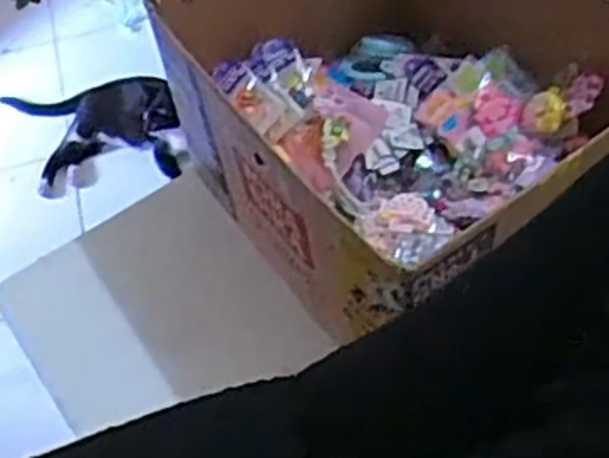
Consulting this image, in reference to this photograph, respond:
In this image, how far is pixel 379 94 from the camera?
97.1cm

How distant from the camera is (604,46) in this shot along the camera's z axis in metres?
0.843

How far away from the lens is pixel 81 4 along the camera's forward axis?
223.2 cm

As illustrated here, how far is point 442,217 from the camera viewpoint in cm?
82.6

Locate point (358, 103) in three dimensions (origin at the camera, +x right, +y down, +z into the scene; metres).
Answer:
(0.055, -0.128, 0.948)

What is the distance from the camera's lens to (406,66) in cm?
97.7

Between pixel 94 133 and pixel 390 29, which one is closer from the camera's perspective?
pixel 390 29

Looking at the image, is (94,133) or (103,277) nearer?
(103,277)

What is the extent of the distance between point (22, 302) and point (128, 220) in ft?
0.452

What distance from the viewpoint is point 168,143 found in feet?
6.267

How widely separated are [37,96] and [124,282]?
1320 mm

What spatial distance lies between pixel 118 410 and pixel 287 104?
0.343 m

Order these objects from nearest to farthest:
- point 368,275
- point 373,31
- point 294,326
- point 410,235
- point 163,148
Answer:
point 368,275
point 410,235
point 294,326
point 373,31
point 163,148

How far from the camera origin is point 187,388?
928 mm

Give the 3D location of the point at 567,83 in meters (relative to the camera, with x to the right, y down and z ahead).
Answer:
(0.252, -0.139, 0.889)

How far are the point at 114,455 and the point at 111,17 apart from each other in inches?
76.13

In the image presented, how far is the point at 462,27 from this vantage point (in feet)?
3.340

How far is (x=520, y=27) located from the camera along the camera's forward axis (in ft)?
3.289

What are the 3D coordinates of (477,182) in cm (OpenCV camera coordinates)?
(16.4, -4.5, 88.7)

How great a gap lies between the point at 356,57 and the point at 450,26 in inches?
4.27

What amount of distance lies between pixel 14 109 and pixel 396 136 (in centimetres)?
137.6

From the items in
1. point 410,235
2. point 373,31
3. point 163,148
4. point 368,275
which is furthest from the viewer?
point 163,148

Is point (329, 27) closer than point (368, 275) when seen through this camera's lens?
No
